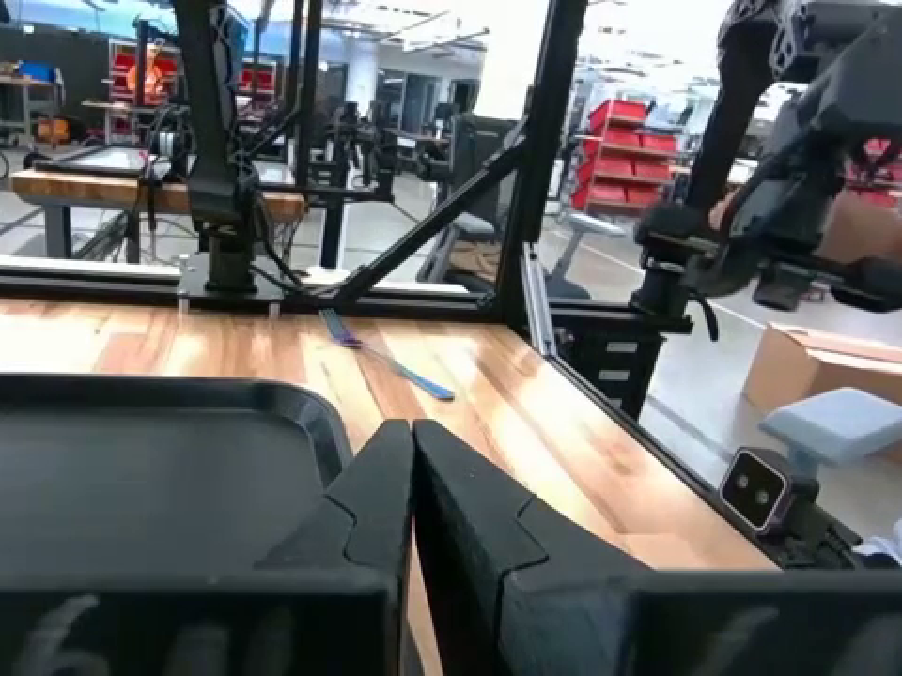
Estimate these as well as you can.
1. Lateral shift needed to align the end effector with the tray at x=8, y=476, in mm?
Left: 239 mm.
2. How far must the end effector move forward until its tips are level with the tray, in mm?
~241 mm.
